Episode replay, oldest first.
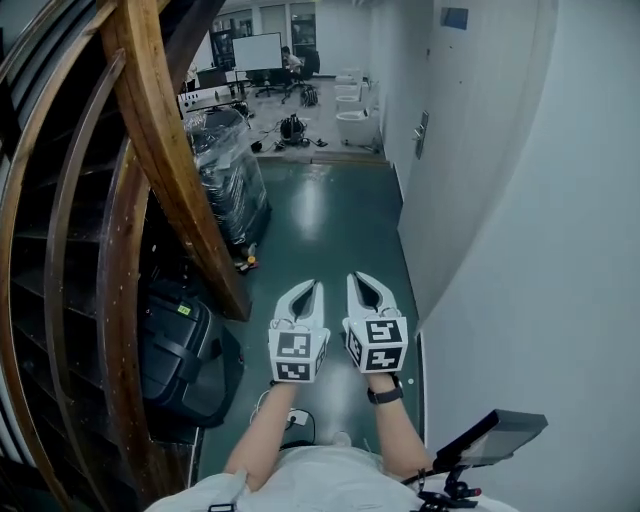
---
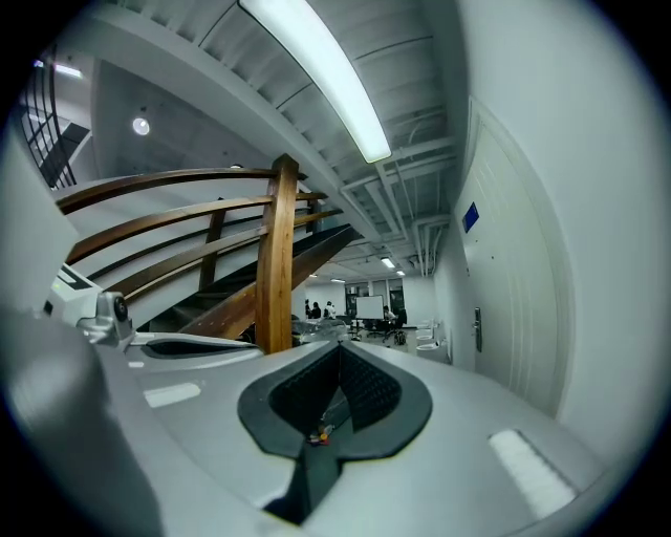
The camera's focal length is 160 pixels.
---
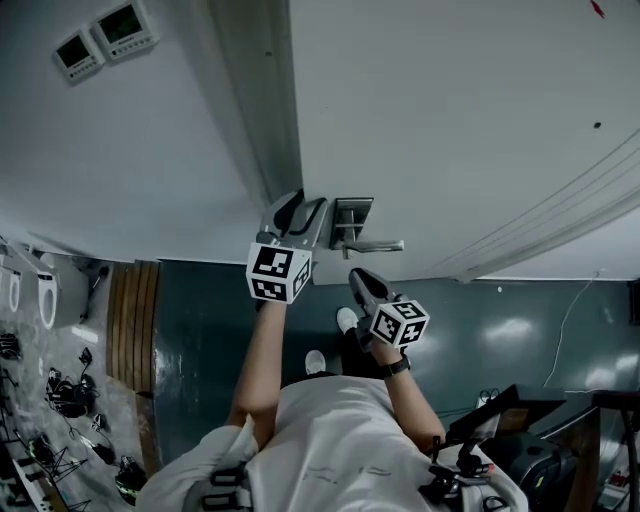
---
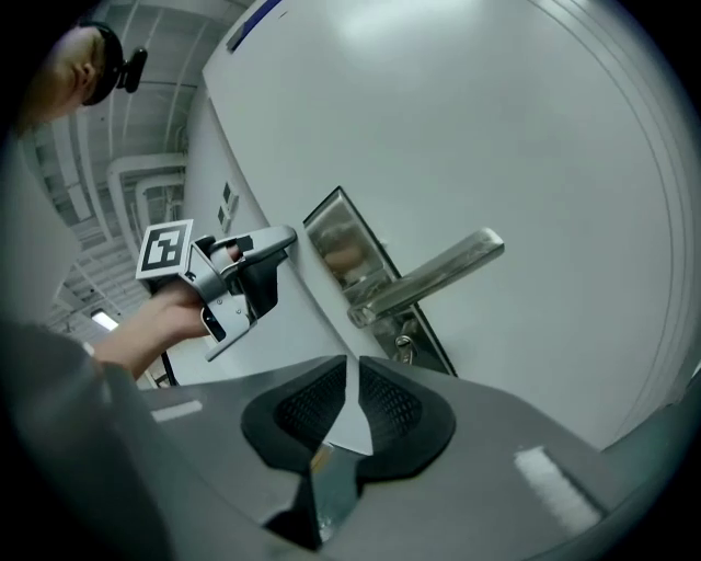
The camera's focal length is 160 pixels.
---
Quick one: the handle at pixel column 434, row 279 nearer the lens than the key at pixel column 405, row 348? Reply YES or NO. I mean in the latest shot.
YES.

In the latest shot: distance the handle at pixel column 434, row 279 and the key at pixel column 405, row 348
12.5 centimetres.

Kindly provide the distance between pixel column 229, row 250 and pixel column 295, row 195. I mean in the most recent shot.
11.1 centimetres.

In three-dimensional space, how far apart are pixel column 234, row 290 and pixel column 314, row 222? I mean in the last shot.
14.2 centimetres.

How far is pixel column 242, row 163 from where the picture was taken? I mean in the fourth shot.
22.8 centimetres.

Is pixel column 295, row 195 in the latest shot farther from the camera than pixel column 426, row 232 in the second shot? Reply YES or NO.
NO.

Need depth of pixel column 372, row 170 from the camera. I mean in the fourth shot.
15.7 centimetres.

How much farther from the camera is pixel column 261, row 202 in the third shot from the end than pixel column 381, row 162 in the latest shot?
65.4 centimetres.

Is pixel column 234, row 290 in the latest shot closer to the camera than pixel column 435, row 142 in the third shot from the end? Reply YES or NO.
YES.

